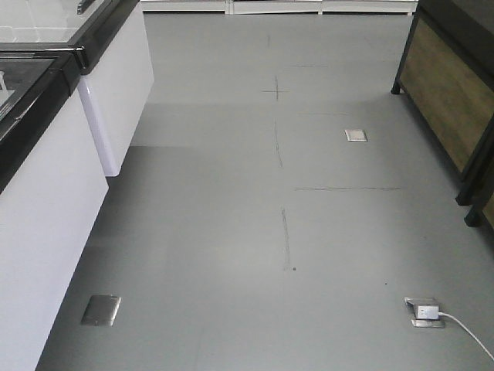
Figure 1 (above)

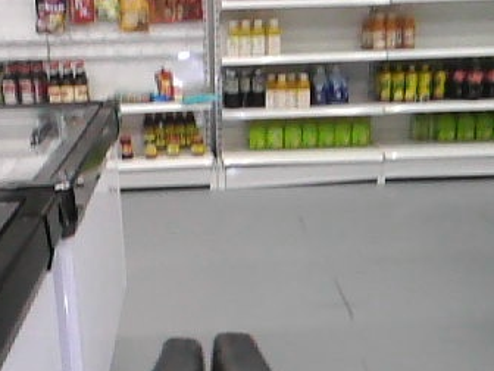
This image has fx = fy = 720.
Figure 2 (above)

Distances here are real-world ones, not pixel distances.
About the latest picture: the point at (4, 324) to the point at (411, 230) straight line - 2.80m
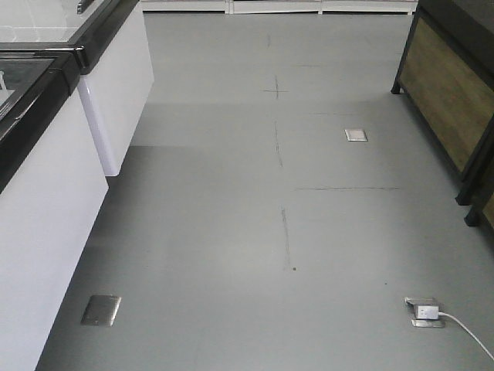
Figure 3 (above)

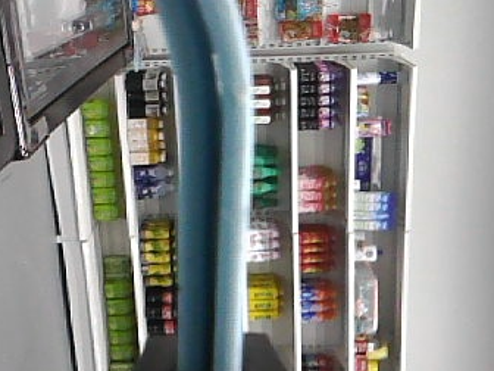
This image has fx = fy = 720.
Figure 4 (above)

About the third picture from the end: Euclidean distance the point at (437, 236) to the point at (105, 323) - 2.12m
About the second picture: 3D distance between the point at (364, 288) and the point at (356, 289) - 0.03m
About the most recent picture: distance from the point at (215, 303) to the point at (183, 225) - 0.01m
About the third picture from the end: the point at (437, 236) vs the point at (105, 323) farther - The point at (437, 236)
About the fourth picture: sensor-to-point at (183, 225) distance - 0.09m
